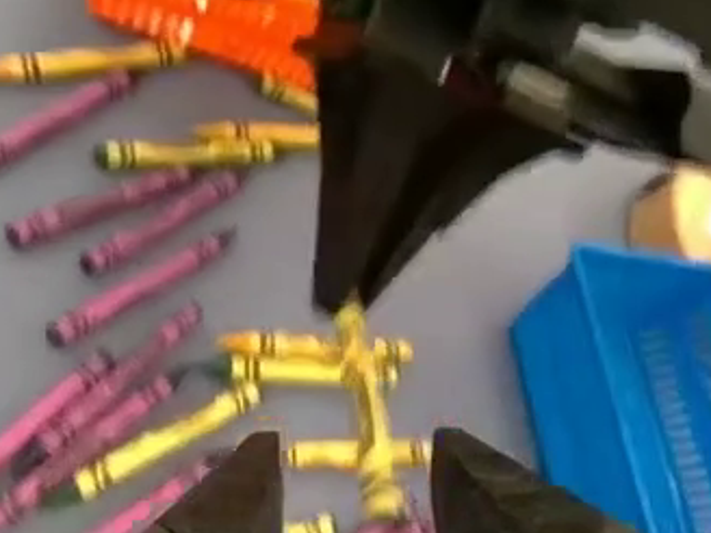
From the fingertips, the distance to the blue tray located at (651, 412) comes to 0.331 m.
To center the yellow crayon located at (59, 63) on the tool axis, the gripper moves 0.101 m to the left and 0.065 m up.
Seen from the wrist camera, the pink crayon located at (74, 107) is offset from the fingertips by 0.094 m to the left.
The along-axis distance from the fingertips to the pink crayon located at (74, 107) works out to 0.202 m.
Counting only the direction the gripper points, the yellow crayon located at (59, 63) is ahead of the jaw tips by 0.211 m.
